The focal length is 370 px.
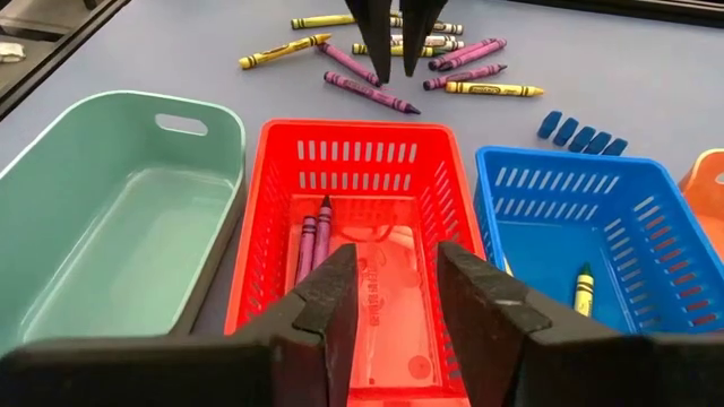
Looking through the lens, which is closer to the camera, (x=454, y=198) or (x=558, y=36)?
(x=454, y=198)

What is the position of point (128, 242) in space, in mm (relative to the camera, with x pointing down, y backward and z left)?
(23, -220, 141)

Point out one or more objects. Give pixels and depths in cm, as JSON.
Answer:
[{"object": "teal tray", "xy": [68, 170], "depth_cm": 20.5}, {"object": "yellow crayon", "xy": [584, 287], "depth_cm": 21.7}, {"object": "blue tray", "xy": [634, 215], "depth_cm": 22.4}, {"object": "red tray", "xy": [361, 226], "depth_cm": 23.9}]

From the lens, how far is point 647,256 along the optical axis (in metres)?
0.21

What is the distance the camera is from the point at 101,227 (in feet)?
0.73

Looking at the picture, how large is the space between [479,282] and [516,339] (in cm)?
1.7

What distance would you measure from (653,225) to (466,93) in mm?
181

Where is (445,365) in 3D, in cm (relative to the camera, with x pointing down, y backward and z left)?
(8.3, -18.8, -4.3)

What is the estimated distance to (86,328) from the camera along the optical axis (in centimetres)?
19.1

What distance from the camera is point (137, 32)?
1.165ft

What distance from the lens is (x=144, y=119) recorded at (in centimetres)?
22.6

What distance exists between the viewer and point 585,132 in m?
0.28

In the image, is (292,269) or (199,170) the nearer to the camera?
(292,269)

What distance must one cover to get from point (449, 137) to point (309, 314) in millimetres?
172

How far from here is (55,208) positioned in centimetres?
20.1

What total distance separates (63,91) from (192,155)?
0.16m

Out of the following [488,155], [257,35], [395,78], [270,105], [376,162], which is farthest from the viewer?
[257,35]

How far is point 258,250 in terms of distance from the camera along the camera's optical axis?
0.18m
